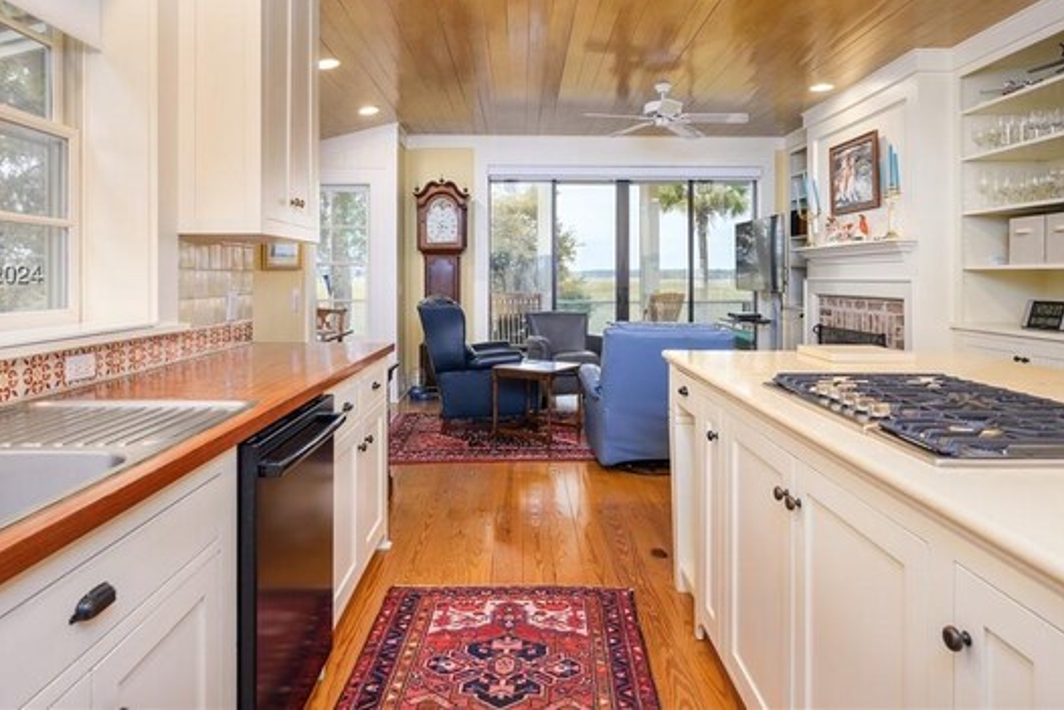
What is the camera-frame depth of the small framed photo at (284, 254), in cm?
388.9
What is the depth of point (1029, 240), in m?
3.412
